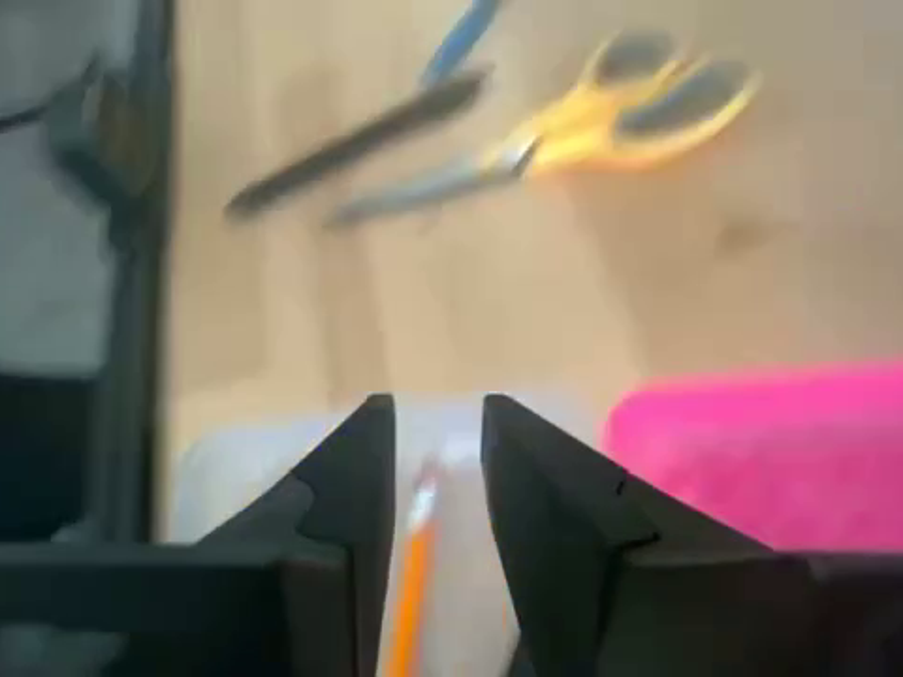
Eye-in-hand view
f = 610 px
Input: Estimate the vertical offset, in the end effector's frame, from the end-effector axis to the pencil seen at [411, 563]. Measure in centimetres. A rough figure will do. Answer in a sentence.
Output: The up/down move of the end effector in its own frame that lines it up with the pencil seen at [411, 563] is 9 cm down.
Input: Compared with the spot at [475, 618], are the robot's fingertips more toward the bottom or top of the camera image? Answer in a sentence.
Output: The robot's fingertips are closer to the top edge than the spot at [475, 618].
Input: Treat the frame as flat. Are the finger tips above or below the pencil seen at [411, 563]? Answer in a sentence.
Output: In the frame, the finger tips are above the pencil seen at [411, 563].
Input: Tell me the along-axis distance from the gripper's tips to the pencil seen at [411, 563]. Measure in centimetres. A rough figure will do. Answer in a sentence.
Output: Measured along the approach axis, the fingertips are short of the pencil seen at [411, 563] by 7 cm.
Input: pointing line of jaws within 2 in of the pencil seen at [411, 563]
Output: no
